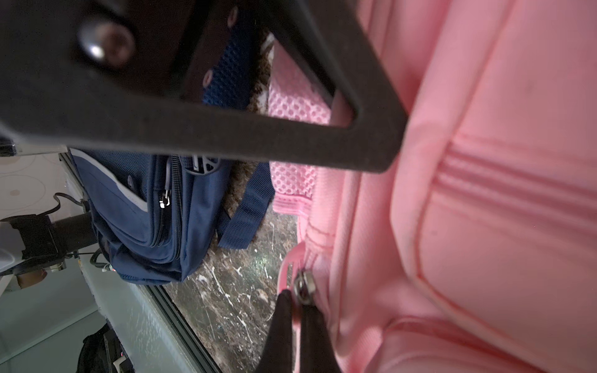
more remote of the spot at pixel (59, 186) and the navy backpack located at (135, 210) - The spot at pixel (59, 186)
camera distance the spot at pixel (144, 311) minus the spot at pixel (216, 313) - 6.5 inches
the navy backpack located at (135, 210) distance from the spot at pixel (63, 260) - 13.1 inches
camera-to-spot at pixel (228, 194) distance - 7.8 inches
